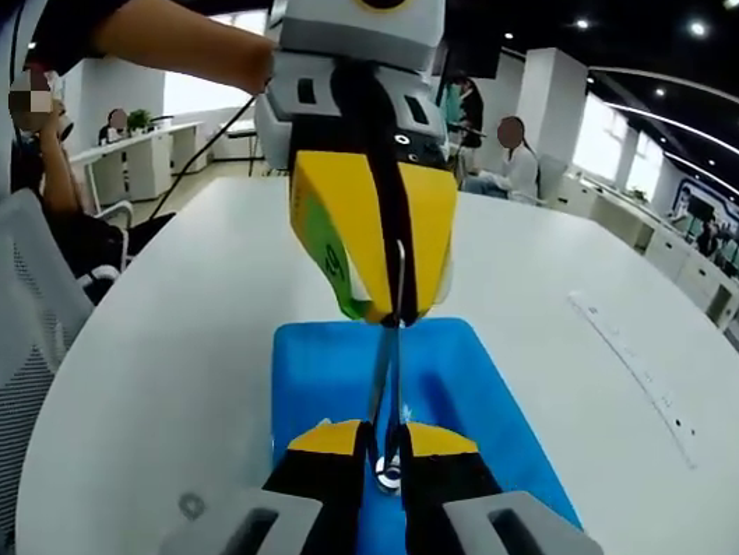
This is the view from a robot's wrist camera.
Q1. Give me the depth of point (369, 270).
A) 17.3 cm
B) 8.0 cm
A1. B) 8.0 cm

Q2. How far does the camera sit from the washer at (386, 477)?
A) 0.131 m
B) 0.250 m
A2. A) 0.131 m

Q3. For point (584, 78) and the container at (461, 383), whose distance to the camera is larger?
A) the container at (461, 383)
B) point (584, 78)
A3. B) point (584, 78)

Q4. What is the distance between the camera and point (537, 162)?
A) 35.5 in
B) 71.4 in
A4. B) 71.4 in

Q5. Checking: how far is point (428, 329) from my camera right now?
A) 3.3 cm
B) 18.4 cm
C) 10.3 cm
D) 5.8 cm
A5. B) 18.4 cm

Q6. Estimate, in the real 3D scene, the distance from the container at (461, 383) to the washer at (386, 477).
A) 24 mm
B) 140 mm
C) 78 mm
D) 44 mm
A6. C) 78 mm

